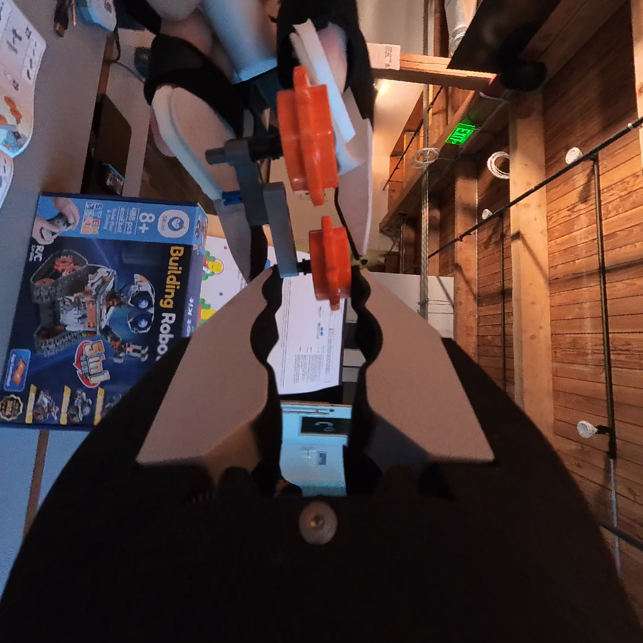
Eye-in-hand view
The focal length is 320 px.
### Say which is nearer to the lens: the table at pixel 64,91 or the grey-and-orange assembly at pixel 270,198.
the grey-and-orange assembly

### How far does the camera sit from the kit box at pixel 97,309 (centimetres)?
about 43.4 centimetres

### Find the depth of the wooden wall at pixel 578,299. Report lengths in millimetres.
about 2752 millimetres

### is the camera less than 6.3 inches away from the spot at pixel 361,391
yes

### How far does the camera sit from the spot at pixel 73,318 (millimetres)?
about 431 millimetres

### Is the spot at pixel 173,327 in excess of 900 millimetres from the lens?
no

